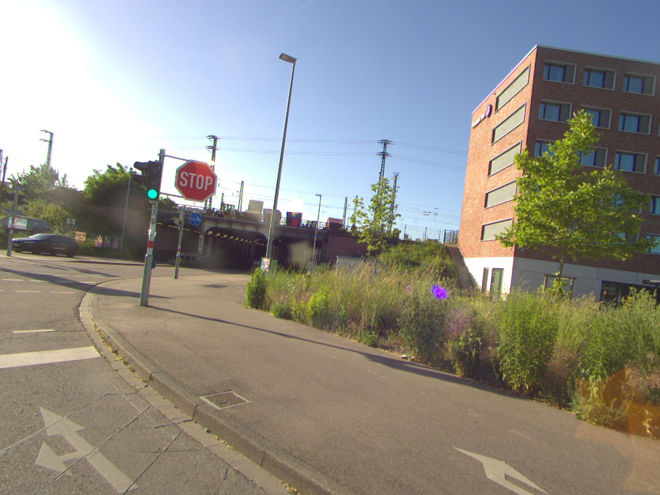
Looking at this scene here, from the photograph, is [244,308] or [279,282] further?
[279,282]

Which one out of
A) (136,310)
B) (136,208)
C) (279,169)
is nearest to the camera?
(136,310)

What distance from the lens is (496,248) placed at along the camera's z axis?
114 ft

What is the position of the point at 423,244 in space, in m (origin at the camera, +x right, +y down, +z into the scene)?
(10.62, -0.30, 45.47)

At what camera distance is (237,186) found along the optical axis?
975cm

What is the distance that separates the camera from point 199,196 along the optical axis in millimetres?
9543

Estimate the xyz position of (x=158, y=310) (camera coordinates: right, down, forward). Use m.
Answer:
(-3.66, 1.30, 8.87)

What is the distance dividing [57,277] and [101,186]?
122 feet

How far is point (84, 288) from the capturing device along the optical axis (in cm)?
1187

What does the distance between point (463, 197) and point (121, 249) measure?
37.5 meters

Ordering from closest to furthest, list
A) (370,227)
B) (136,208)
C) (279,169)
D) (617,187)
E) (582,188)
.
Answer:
(582,188), (617,187), (279,169), (370,227), (136,208)

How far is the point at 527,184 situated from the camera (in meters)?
11.5

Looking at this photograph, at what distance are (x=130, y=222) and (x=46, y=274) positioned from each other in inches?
1379

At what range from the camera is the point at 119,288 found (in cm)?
1273

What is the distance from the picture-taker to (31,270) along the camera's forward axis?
50.8ft

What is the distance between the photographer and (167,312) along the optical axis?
881cm

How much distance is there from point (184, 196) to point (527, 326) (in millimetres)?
7560

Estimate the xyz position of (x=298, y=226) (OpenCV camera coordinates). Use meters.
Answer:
(-3.76, -2.43, 49.43)

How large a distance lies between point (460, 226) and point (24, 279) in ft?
135

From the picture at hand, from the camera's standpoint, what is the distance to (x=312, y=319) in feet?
27.3

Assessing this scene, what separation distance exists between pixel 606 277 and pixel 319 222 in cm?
2870

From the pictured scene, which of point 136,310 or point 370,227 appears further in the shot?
point 370,227

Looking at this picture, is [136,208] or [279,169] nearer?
[279,169]
